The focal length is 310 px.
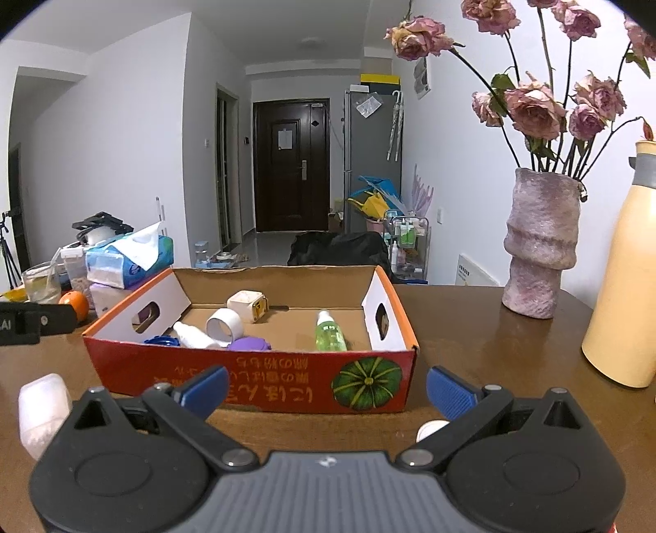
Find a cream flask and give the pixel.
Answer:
(627,279)

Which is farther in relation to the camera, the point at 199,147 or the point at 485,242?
the point at 199,147

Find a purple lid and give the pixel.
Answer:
(249, 344)

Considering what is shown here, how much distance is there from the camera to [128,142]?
2.153 metres

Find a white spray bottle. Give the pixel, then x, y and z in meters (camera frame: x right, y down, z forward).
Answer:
(192, 335), at (-0.162, 0.047, 0.336)

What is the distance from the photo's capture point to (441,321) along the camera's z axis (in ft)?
1.414

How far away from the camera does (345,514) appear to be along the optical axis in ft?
0.134

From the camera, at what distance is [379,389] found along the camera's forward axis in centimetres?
25.0

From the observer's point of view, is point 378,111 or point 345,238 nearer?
point 345,238

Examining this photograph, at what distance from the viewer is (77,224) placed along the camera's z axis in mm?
421

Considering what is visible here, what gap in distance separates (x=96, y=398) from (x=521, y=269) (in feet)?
1.764

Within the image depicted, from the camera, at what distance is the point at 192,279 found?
44.8 cm

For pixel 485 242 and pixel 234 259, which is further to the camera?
pixel 234 259

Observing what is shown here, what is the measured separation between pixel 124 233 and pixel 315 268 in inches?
15.33

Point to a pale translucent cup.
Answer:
(43, 406)

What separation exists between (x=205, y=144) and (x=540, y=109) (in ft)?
10.552

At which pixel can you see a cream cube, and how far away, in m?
[247,305], 0.412 m

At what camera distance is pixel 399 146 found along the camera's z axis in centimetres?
263.9

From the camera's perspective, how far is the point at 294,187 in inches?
175.13

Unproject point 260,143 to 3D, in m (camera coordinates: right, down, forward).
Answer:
(-1.063, -2.345, 4.184)

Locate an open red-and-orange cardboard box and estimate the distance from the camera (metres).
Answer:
[254, 375], 0.243 metres

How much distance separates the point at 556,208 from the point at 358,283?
334 millimetres

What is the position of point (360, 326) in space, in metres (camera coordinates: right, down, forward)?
(0.042, 0.042, 0.415)
